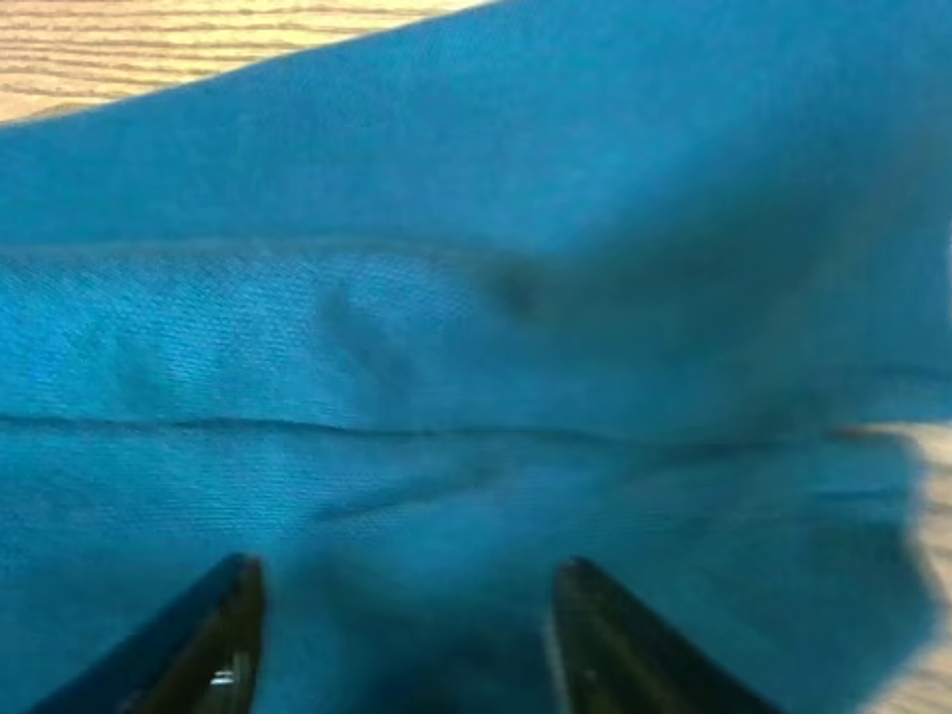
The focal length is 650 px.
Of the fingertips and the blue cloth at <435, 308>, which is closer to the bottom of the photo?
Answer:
the fingertips
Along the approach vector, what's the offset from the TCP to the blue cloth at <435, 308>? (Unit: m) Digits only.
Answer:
0.080
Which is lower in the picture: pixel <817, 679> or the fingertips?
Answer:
pixel <817, 679>
